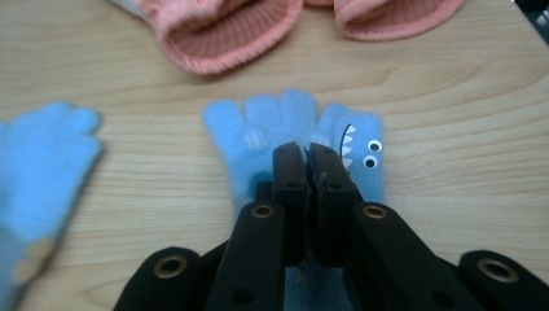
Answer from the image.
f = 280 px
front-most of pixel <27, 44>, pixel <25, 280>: Pixel <25, 280>.
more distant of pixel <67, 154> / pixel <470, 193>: Pixel <67, 154>.
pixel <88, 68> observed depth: 20.9 cm.
